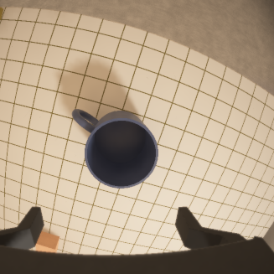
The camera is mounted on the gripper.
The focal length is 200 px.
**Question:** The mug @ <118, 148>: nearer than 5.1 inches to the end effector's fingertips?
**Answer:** No.

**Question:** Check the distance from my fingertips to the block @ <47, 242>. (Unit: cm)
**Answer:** 30.9 centimetres.

